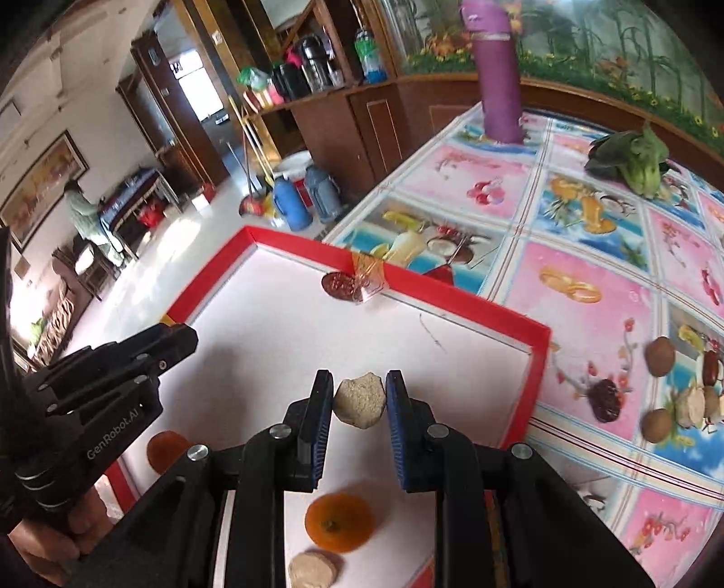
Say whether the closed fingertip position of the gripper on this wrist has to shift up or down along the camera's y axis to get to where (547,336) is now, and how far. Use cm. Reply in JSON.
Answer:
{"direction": "up", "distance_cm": 2.0}

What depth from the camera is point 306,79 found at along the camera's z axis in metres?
1.157

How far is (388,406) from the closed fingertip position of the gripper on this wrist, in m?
0.025

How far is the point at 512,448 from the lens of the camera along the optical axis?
6.6 centimetres

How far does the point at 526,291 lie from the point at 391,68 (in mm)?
1336

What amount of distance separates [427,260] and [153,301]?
2.303 metres

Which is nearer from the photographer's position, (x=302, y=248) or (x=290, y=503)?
(x=290, y=503)

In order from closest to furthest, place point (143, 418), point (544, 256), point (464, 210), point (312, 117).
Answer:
point (143, 418) → point (544, 256) → point (464, 210) → point (312, 117)

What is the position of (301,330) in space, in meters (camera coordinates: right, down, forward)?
(-0.040, 0.017, 0.191)

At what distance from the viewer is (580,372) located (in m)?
0.128

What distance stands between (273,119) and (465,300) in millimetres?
1997

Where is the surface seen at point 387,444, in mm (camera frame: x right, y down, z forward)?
(15, 74, 136)

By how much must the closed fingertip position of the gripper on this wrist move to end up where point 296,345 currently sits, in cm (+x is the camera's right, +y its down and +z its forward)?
(-4.3, -1.0, 5.5)

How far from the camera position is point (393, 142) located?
4.073 ft

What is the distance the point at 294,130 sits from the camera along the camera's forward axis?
1702 mm

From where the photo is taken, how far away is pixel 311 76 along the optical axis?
1.163m

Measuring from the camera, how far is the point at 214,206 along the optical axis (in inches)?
98.81

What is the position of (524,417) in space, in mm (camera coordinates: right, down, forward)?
(78, 53, 107)

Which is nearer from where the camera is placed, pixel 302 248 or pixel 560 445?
pixel 560 445

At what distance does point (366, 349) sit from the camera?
17.2 cm

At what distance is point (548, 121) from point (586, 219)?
312mm

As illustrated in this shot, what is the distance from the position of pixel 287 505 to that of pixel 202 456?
9.0 cm

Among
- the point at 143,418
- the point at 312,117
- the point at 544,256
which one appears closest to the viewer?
the point at 143,418

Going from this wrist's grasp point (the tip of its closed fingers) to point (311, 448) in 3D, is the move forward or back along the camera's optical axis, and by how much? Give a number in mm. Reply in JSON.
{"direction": "back", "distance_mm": 55}

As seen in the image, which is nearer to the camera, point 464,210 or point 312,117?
point 464,210

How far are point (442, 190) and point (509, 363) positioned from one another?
196 mm

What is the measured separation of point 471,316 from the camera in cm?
15.7
